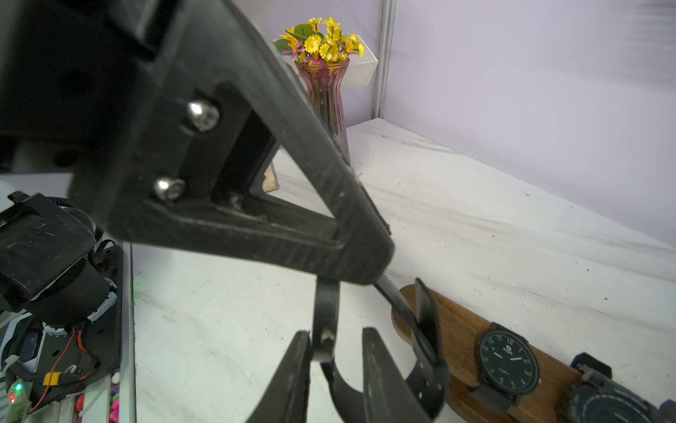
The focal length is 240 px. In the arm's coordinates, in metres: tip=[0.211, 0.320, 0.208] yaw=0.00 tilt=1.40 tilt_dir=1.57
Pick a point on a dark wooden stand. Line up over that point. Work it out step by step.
Dark wooden stand: at (463, 325)
Spot straight below the gripper: (335, 341)
Offset right in the picture: about 0.110 m
Offset up in the picture: about 0.062 m
Picture right, in the arm's axes = (cos(yaw), sin(yaw)) = (cos(0.00), sin(0.00)) = (1.000, 0.000)
Picture up, in the arm's axes = (-sin(yaw), cos(yaw)) = (0.000, 1.000)
Move = offset right * picture right + offset up * picture up = 0.110 * (1.000, 0.000) + 0.062 * (0.000, 1.000) = (0.110, 0.062) m
Goal = tip + move = (0.211, 0.320) + (0.110, 0.062) = (0.321, 0.382) m
Length of the move = sqrt(0.110^2 + 0.062^2) = 0.126 m
Already lined up (within 0.02 m)? 0.126 >= 0.02, so no
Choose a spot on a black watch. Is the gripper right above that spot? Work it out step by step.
Black watch: at (505, 357)
Spot straight below the gripper: (335, 341)
Offset right in the picture: about 0.129 m
Offset up in the picture: about 0.036 m (as if seen from straight overhead; perspective puts the point's pixel below the landing spot)
Picture right, in the arm's axes = (cos(yaw), sin(yaw)) = (cos(0.00), sin(0.00)) = (1.000, 0.000)
Picture up, in the arm's axes = (-sin(yaw), cos(yaw)) = (0.000, 1.000)
Move = offset right * picture right + offset up * picture up = 0.129 * (1.000, 0.000) + 0.036 * (0.000, 1.000) = (0.129, 0.036) m
Goal = tip + move = (0.211, 0.320) + (0.129, 0.036) = (0.340, 0.356) m
Length of the move = sqrt(0.129^2 + 0.036^2) = 0.134 m
Lined up (within 0.02 m)? 0.134 >= 0.02, so no
